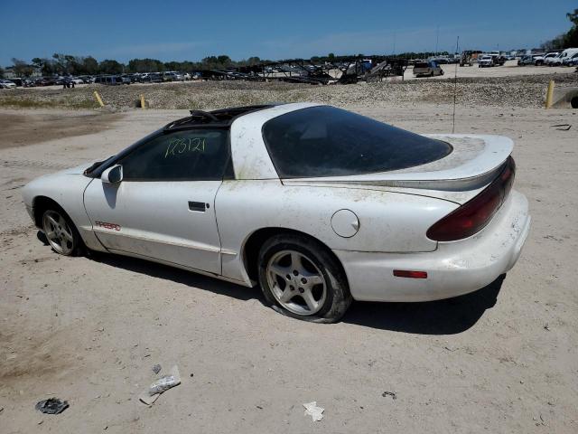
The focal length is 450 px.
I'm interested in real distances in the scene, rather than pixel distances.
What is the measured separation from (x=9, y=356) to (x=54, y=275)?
129 centimetres

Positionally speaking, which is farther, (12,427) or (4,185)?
(4,185)

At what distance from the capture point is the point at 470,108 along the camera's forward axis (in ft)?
53.6

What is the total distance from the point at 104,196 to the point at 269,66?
40982 millimetres

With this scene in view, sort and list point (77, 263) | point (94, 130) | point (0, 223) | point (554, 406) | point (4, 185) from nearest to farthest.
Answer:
point (554, 406) → point (77, 263) → point (0, 223) → point (4, 185) → point (94, 130)

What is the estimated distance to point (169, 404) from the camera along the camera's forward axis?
258 centimetres

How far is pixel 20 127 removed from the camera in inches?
728

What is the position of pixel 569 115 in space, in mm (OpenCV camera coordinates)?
(7741, -2805, 12430)

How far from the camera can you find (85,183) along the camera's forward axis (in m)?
4.26

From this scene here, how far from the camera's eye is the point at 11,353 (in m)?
3.18

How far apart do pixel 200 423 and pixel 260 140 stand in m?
1.88

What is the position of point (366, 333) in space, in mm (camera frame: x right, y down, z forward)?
(526, 790, 3064)

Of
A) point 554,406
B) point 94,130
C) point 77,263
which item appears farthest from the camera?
point 94,130

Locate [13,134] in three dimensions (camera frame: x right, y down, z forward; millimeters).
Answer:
(-9944, -2988, 16281)

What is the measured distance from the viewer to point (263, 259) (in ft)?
10.6

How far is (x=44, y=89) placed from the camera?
64.3 meters

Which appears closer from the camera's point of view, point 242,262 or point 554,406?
point 554,406

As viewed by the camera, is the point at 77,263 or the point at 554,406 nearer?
the point at 554,406

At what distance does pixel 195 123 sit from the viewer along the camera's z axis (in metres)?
3.74

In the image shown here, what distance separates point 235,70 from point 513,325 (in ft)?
159

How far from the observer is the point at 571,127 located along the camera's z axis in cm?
1048

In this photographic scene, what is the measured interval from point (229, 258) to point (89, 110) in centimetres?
2557

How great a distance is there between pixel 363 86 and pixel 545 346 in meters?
23.5
